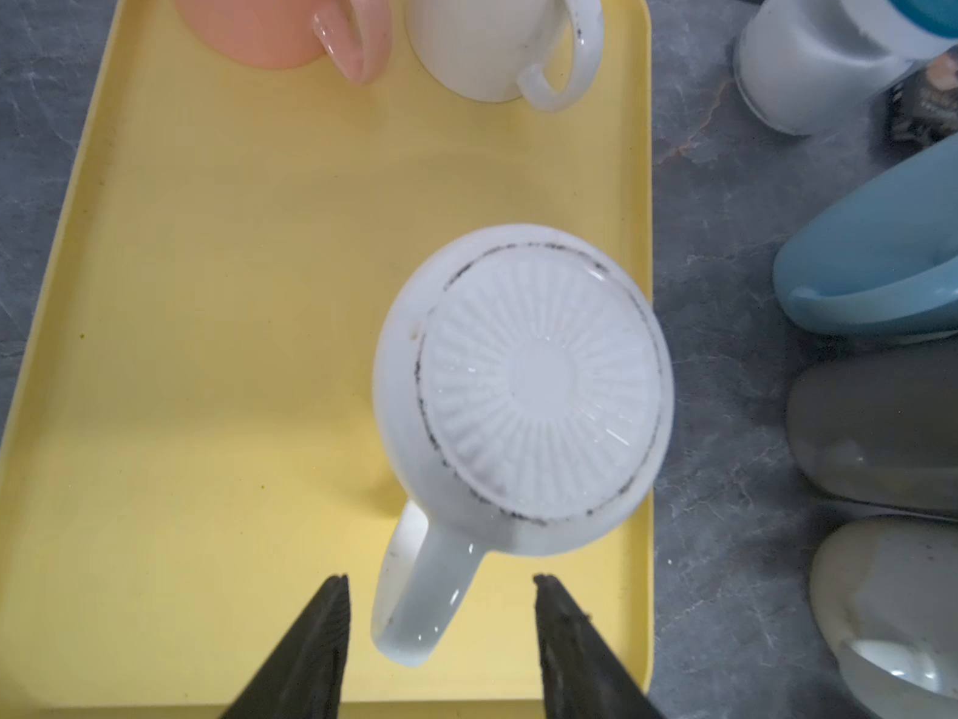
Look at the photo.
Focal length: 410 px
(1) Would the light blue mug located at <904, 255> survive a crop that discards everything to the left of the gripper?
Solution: Yes.
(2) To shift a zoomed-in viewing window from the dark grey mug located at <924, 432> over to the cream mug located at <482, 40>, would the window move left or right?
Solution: Left.
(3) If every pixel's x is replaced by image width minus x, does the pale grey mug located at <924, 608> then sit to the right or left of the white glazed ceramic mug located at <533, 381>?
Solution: Left.
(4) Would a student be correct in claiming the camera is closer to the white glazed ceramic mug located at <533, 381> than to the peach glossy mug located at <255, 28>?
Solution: Yes.
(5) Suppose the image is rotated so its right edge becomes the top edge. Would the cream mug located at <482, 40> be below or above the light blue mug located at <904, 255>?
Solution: Below.
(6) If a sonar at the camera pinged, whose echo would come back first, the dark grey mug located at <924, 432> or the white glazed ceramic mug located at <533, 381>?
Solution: The white glazed ceramic mug.
